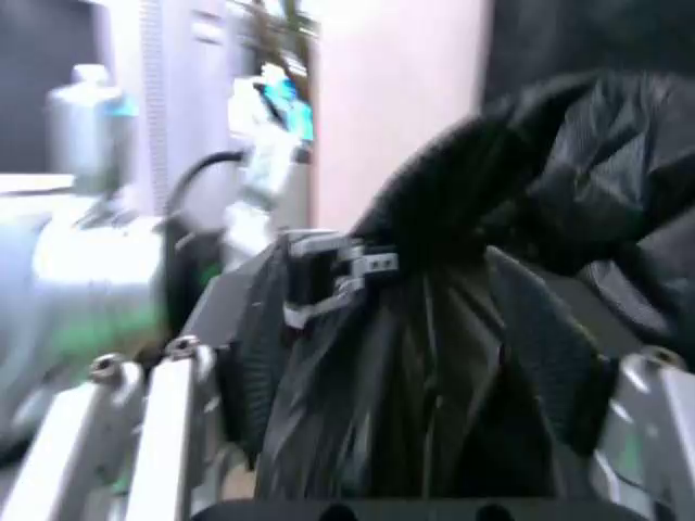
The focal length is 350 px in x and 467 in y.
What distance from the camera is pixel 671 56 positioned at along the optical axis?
1.186 feet

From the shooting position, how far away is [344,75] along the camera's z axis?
2.460 feet

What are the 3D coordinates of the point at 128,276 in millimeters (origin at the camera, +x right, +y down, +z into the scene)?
(-128, 6, 208)

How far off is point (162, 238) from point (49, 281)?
6.0 centimetres

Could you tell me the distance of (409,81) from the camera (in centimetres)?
64.3

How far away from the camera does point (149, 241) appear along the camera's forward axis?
218 millimetres

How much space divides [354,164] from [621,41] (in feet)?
1.538

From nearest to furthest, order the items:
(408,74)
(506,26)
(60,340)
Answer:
(60,340), (506,26), (408,74)

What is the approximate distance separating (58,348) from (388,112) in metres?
0.600

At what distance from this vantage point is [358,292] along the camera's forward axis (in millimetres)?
255

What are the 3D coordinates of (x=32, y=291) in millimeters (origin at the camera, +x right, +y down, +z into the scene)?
(-170, 12, 189)

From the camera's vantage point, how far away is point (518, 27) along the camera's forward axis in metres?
0.470

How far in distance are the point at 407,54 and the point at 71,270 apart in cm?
59.5

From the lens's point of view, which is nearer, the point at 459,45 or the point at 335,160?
the point at 459,45

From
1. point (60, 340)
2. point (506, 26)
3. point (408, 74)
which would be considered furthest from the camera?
point (408, 74)

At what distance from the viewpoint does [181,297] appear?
0.728ft

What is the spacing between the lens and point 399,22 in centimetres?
64.6

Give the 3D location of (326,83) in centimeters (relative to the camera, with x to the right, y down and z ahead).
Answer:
(-4.0, -30.3, 78.9)

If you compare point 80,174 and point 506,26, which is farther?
point 506,26

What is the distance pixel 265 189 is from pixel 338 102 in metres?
0.573

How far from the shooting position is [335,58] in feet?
2.506

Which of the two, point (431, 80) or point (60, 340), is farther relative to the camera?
point (431, 80)
